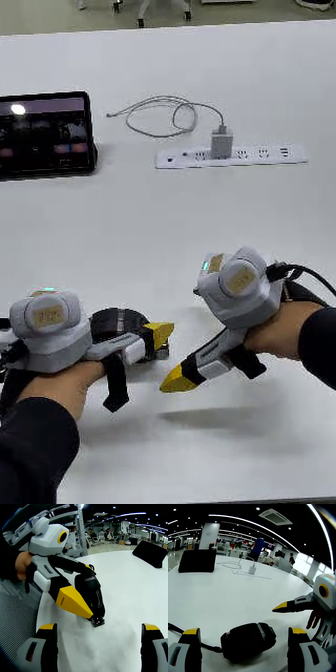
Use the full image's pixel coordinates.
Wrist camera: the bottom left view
**Question:** Of the two, the small blade hook near column 98, row 623 and the spot at pixel column 114, row 530, which one is farther back?
**Answer:** The spot at pixel column 114, row 530 is further away.

**Question:** which one closer to camera, the spot at pixel column 111, row 644 or the spot at pixel column 147, row 586?
**Answer:** The closer one is the spot at pixel column 111, row 644.

**Question:** Work out which of the spot at pixel column 104, row 593 and the spot at pixel column 142, row 571 is closer to the camera.
**Answer:** The spot at pixel column 104, row 593 is nearer.

**Question:** How far does the spot at pixel column 62, row 557 lie from the point of view of this shot? Report lengths in metres.
**Answer:** Around 0.163 metres.

**Question:** Is the separation between the spot at pixel column 69, row 554 and the camera under 0.45 metres?
**Answer:** No

